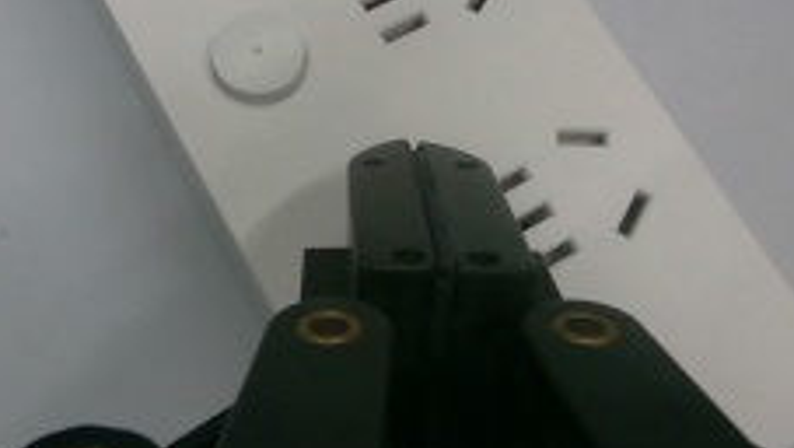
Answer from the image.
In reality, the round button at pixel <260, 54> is 1.4 cm wide.
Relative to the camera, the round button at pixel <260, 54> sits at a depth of 11.6 cm.
